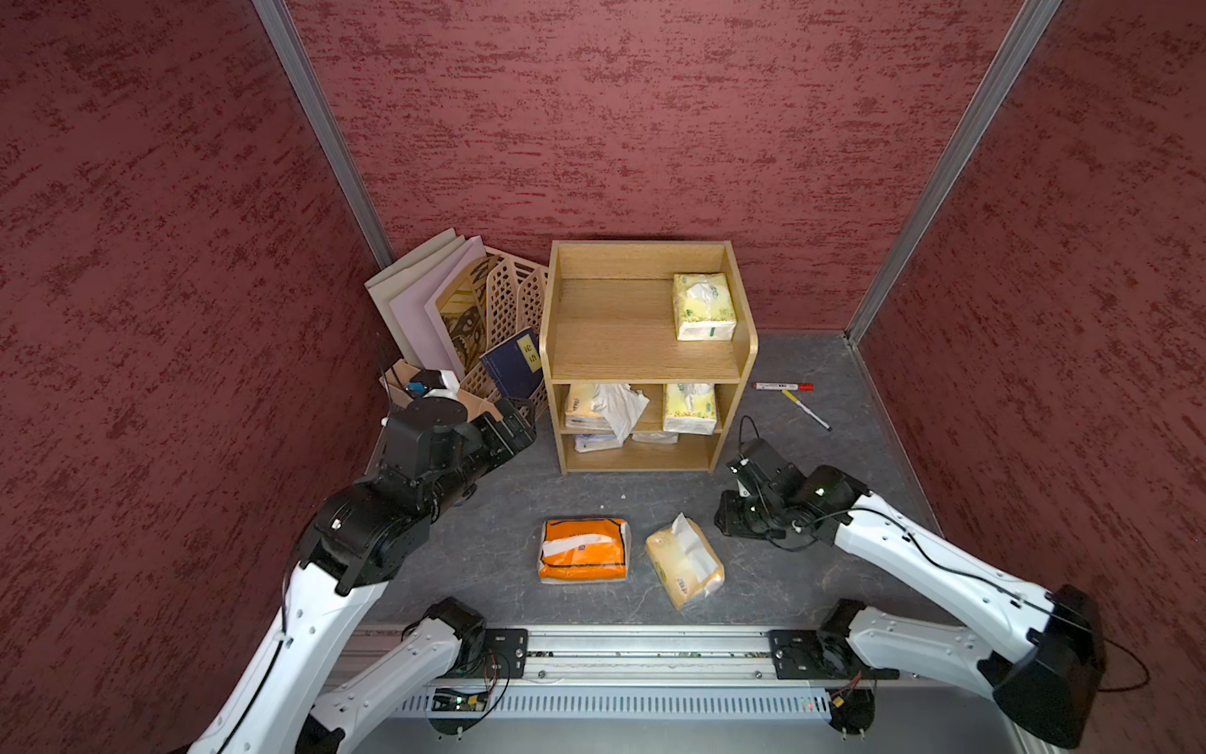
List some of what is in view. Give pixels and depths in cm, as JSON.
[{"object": "lower left tissue pack", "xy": [618, 408], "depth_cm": 80.6}, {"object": "orange tissue pack", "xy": [570, 551], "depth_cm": 78.9}, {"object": "green yellow tissue pack", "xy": [705, 309], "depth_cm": 74.8}, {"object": "cream tissue pack", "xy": [684, 563], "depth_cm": 79.7}, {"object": "aluminium base rail", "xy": [673, 676], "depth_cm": 74.7}, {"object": "wooden two-tier shelf", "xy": [648, 347], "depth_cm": 76.6}]
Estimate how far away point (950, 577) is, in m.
0.448
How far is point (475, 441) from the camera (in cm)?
53.9
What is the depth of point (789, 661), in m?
0.747
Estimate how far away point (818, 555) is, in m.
0.868
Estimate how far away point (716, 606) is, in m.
0.808
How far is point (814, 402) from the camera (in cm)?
109.1
